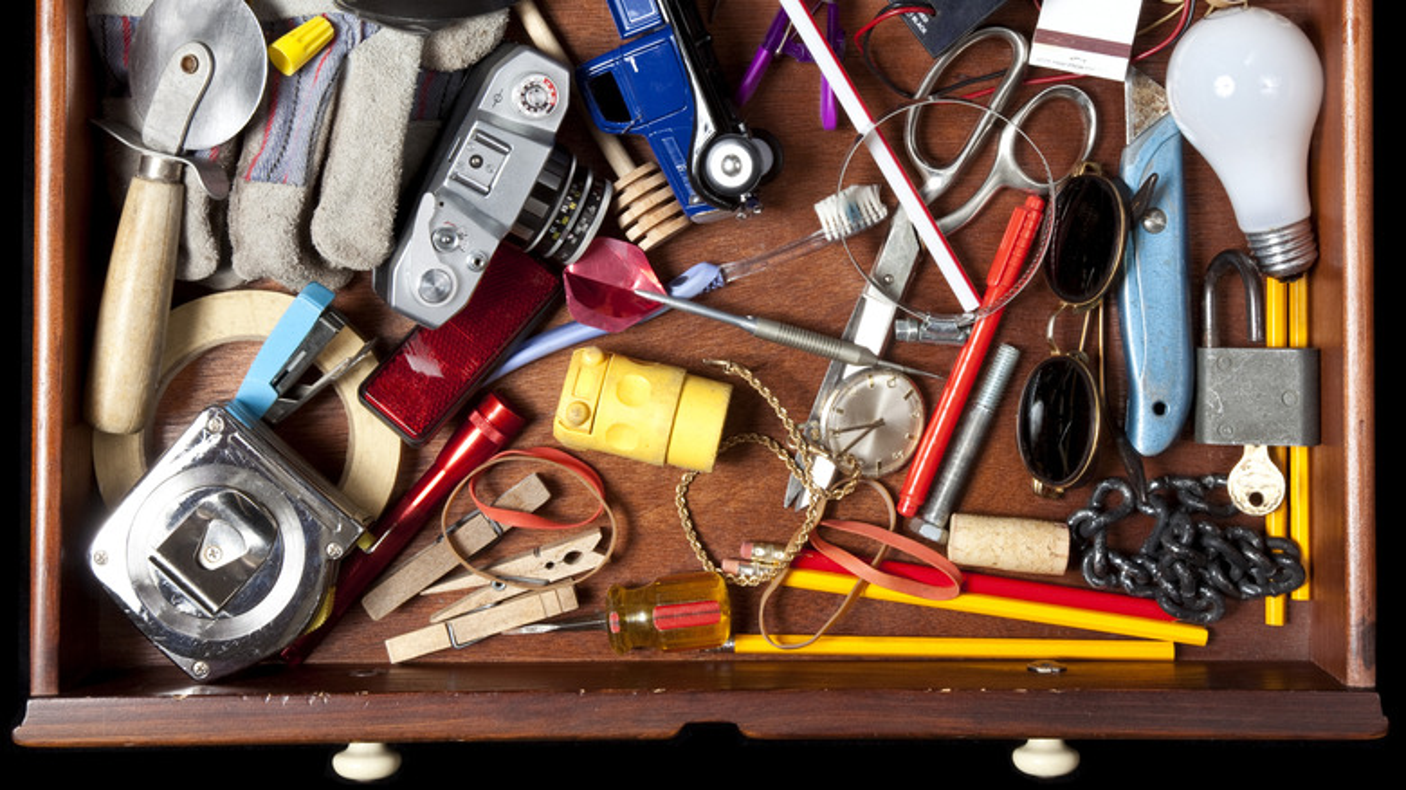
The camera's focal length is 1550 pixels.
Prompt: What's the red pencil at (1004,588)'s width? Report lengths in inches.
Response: 0.3 inches

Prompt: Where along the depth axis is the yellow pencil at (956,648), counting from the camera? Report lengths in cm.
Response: 61.4 centimetres

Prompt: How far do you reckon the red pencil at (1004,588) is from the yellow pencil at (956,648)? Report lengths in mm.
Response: 30 millimetres

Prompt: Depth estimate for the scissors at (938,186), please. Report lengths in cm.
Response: 60.9 centimetres

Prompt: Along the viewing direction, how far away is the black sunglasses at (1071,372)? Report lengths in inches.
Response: 23.6 inches

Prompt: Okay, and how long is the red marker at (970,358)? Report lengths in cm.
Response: 13.5 centimetres

